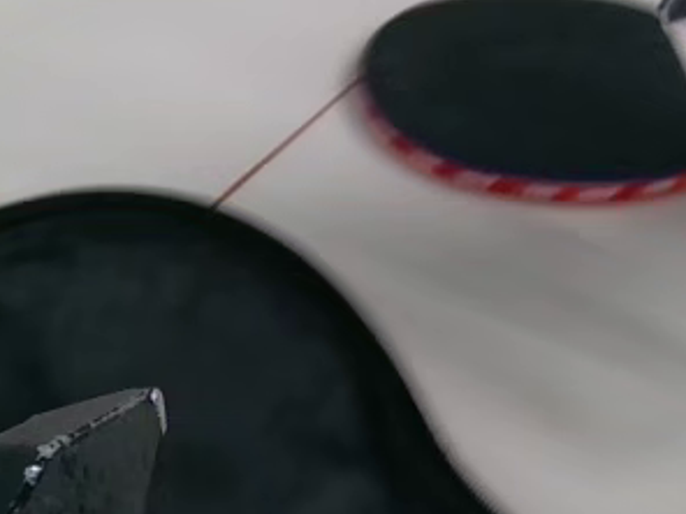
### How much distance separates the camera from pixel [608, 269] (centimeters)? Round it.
approximately 31 cm

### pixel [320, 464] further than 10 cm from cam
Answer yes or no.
yes

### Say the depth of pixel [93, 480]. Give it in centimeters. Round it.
approximately 8 cm

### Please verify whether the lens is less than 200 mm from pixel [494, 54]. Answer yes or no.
no

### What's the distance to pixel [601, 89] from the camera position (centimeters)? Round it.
approximately 38 cm

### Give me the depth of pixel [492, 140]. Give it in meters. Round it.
approximately 0.35 m

